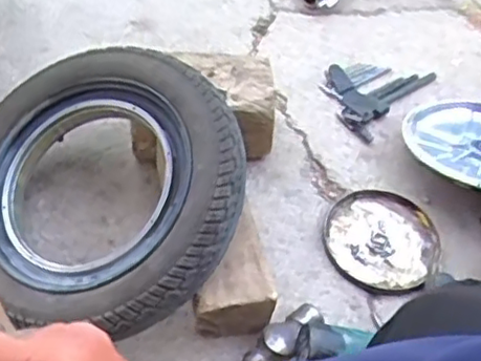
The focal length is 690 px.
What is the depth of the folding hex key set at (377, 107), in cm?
102.1
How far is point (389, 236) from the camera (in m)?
0.879
